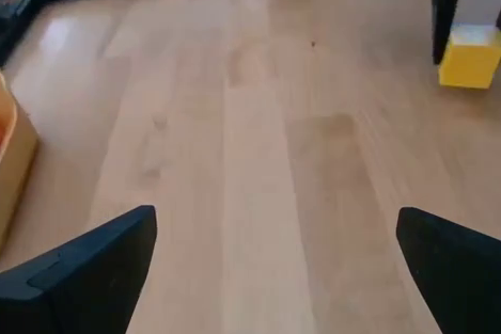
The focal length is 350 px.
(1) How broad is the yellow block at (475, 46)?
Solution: 1.3 inches.
